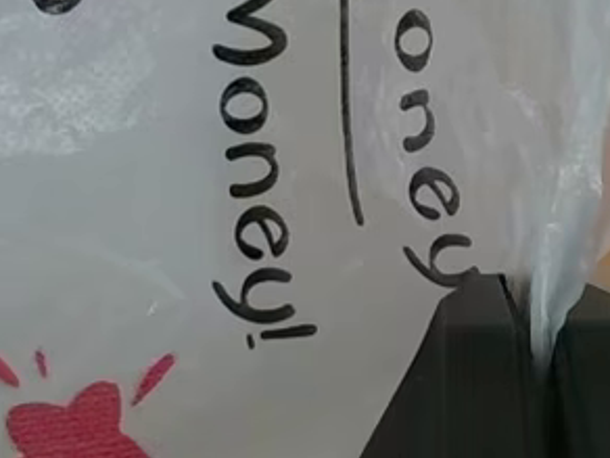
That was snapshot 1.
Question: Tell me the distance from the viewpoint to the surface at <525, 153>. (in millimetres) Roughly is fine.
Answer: Approximately 92 mm.

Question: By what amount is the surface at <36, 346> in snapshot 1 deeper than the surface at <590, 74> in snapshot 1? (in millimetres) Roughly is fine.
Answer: Something like 69 mm.

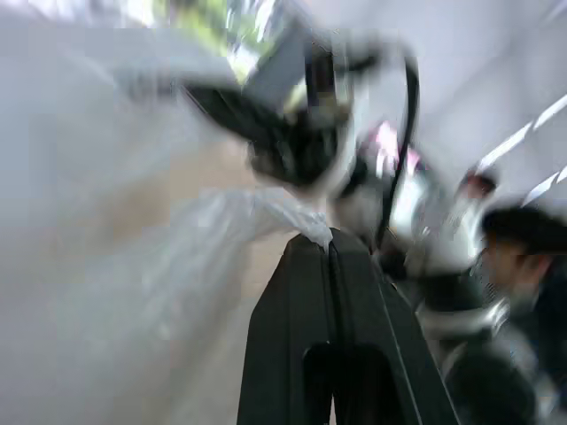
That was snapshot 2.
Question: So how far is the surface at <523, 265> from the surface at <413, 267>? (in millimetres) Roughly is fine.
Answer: 477 mm

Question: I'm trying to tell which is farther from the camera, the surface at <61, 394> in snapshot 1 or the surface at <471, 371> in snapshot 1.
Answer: The surface at <61, 394> in snapshot 1, it's more distant.

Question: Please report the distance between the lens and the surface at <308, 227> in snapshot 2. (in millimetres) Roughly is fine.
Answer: Approximately 87 mm.

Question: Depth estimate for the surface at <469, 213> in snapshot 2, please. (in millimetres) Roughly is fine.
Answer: The depth is 288 mm.

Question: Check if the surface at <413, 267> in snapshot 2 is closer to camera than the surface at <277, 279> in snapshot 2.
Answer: no

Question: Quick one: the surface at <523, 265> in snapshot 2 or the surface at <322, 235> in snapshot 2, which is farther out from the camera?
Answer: The farther one is the surface at <523, 265> in snapshot 2.

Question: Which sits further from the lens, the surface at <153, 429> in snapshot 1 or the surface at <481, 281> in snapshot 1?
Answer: The surface at <153, 429> in snapshot 1 is further away.

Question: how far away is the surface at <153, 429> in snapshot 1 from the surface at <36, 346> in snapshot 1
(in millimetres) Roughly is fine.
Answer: Close to 25 mm.

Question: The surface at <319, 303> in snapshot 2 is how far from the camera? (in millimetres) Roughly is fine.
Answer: It's 63 mm away.

